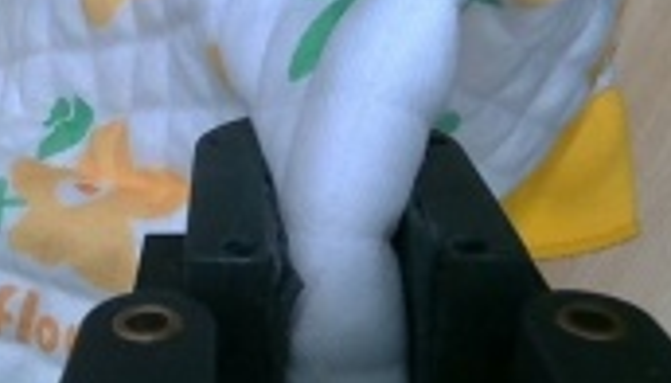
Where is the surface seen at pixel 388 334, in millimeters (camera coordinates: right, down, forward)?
(5, 14, 86)

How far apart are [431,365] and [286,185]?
22 millimetres

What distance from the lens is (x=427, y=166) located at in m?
0.093

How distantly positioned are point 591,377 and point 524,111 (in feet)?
0.221

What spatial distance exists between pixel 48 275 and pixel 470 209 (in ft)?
0.209

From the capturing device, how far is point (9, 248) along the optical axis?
119 mm

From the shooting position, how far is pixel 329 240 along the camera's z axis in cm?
8.4

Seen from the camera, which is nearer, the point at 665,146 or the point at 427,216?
the point at 427,216

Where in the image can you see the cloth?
(325, 41)

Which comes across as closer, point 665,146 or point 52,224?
point 52,224

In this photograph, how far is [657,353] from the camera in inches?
2.80

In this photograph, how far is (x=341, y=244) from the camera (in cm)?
8.5

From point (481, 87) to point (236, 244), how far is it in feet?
0.189

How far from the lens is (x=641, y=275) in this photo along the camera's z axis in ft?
1.007

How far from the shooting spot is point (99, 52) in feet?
0.432

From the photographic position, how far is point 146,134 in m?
0.126

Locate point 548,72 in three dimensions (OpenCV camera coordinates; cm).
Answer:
(3.0, -1.7, 12.5)

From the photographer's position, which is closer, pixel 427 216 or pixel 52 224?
pixel 427 216
